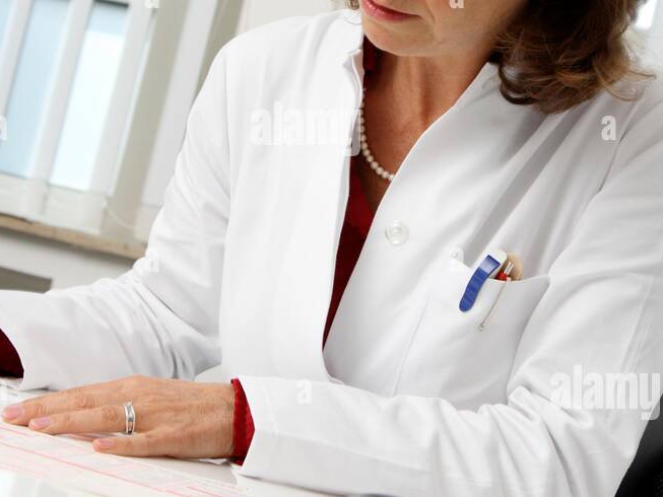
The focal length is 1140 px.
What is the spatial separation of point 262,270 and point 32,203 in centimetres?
128

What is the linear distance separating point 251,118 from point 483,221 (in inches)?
12.7

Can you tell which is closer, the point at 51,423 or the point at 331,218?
the point at 51,423

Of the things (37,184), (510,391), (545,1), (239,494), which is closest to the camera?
(239,494)

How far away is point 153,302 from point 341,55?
377mm

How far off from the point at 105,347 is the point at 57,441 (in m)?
0.30

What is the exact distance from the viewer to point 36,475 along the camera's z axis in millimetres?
768

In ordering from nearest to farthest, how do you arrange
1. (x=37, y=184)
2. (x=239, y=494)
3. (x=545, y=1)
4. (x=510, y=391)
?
(x=239, y=494)
(x=510, y=391)
(x=545, y=1)
(x=37, y=184)

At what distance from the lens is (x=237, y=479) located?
924 mm

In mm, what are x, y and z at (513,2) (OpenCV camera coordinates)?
(199, -269, 1233)

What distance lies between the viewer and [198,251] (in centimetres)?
137

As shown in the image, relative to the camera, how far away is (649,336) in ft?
3.54

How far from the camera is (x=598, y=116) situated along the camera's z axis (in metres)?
1.23

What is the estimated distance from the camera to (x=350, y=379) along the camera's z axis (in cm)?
124

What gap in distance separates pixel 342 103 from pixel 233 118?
0.15 m

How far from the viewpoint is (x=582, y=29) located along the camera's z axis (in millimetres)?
1274

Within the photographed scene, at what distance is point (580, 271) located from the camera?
111cm

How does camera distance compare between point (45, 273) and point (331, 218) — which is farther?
point (45, 273)

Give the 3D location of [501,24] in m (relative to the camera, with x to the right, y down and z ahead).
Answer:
(0.19, -0.26, 1.29)

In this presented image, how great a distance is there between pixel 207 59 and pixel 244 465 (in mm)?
1620

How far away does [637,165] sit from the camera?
1162 millimetres

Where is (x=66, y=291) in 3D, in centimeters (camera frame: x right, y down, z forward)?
(-29, 5, 125)

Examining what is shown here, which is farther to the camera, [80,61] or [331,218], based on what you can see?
[80,61]
